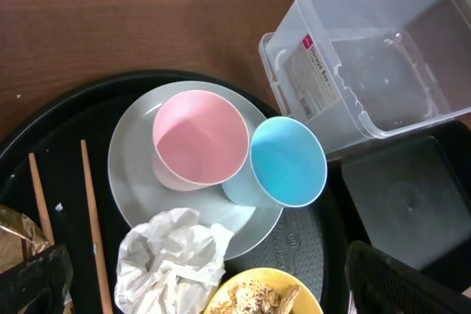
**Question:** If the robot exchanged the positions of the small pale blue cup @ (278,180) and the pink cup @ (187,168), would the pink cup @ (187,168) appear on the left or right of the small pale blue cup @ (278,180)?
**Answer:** right

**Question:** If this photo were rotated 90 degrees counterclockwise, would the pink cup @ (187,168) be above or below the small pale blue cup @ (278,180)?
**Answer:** below

